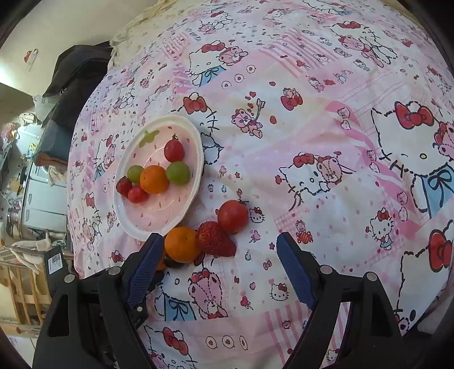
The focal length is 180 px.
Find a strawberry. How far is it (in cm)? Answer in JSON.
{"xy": [213, 241], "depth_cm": 17.0}
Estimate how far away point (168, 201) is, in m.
0.248
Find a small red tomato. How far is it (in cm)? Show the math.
Position in the image: (232, 214)
Opposite edges: (221, 227), (243, 204)
Size in the image = √((243 - 221)² + (227 - 204)²) = 32 px
Physical size ≈ 3.2 cm
Depth = focal length × physical size / size in the image = 180 × 3.2 / 32 = 18.0 cm
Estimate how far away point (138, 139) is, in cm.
28.9
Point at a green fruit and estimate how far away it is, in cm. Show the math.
Position in the image: (177, 172)
Opposite edges: (165, 173), (190, 173)
Size in the image = 190 - 165 = 25 px
Physical size ≈ 3.3 cm
Depth = focal length × physical size / size in the image = 180 × 3.3 / 25 = 23.8 cm
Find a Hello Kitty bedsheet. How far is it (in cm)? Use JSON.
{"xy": [320, 108], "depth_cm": 15.2}
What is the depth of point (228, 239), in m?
0.173
